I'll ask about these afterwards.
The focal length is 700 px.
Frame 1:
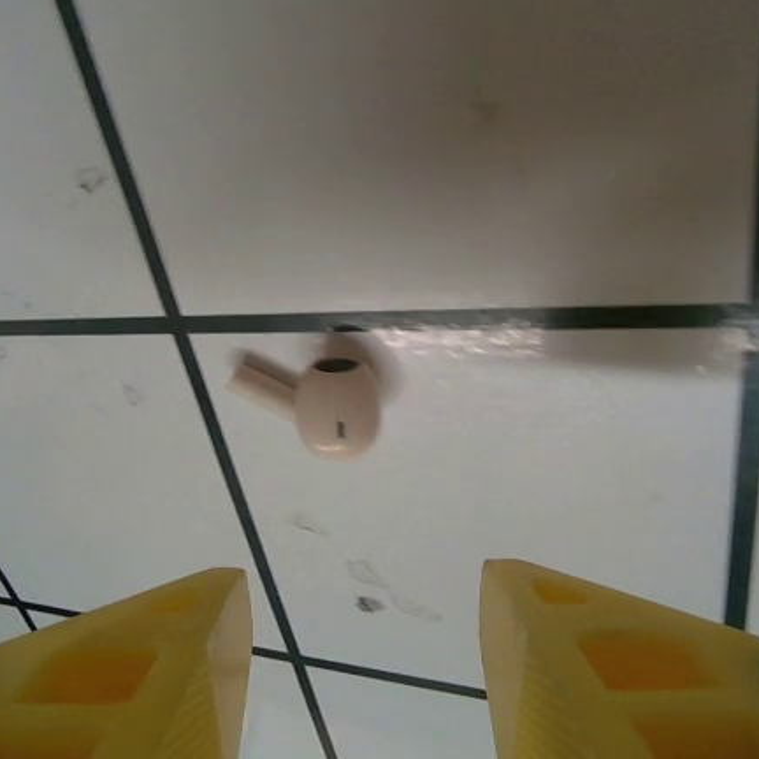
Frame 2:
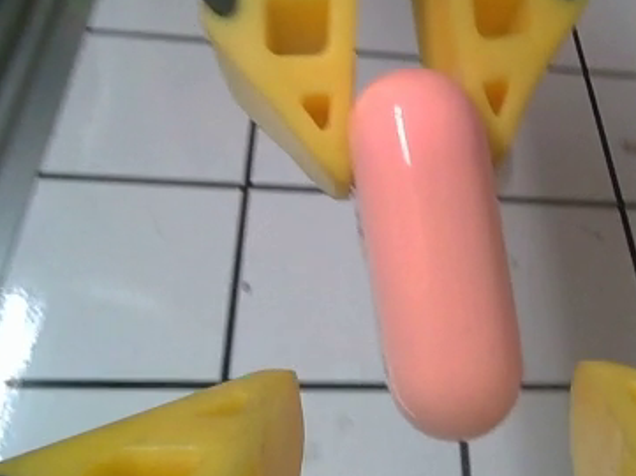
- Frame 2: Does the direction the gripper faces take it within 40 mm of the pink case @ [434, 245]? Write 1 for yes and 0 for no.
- 1
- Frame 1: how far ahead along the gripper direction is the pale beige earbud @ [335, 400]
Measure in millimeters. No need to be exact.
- 35 mm
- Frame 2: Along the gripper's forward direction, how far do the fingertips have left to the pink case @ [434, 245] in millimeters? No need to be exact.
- 15 mm
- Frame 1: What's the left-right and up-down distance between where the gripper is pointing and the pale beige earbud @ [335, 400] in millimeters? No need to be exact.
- Left: 4 mm, then up: 10 mm
